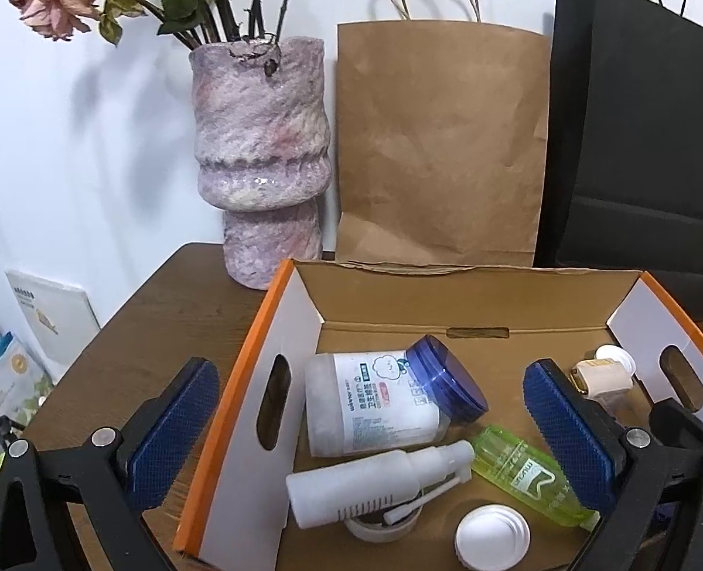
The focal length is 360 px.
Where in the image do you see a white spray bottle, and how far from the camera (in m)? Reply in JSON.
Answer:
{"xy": [373, 481], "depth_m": 0.149}

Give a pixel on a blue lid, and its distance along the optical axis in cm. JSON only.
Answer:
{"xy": [447, 380], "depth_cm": 19.5}

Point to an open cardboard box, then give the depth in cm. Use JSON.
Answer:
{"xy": [232, 410], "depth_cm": 16.1}

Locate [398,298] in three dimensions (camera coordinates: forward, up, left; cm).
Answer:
(29.2, -1.1, -3.8)

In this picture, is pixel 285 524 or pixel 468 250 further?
pixel 468 250

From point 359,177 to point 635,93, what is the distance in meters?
0.274

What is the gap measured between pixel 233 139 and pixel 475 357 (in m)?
0.264

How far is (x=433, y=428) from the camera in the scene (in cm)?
19.4

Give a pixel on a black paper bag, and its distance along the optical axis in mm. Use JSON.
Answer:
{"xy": [648, 147], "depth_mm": 217}

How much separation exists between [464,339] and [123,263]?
0.546 meters

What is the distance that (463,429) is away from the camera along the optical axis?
225 mm

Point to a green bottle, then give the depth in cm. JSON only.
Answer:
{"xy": [525, 475], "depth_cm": 16.1}

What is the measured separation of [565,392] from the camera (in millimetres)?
83

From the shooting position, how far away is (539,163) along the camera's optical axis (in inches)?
11.29

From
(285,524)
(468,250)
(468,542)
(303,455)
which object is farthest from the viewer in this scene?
(468,250)

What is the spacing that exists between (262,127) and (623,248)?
1.111 feet

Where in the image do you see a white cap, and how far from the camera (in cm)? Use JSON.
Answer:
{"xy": [491, 536], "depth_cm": 14.6}

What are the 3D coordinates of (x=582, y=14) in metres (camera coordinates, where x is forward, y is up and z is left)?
(0.190, 0.223, -0.192)

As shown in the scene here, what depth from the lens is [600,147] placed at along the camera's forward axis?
0.230m

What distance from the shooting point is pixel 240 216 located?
1.049 feet

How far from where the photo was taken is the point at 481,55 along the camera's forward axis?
0.251 meters

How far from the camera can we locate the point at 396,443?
0.195m

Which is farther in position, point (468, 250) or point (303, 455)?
point (468, 250)
